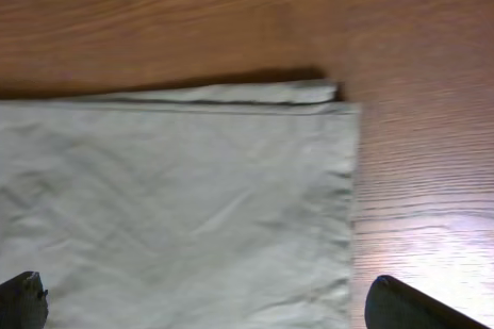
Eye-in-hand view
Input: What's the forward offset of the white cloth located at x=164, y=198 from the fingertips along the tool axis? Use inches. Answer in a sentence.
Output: Depth-wise, along the approach, the white cloth located at x=164, y=198 lies in front of the fingers by 6.7 inches.
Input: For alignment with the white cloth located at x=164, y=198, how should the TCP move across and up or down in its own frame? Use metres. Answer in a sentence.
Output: To line the gripper up with the white cloth located at x=164, y=198 in its own frame, it should move 0.034 metres to the left and 0.070 metres down.
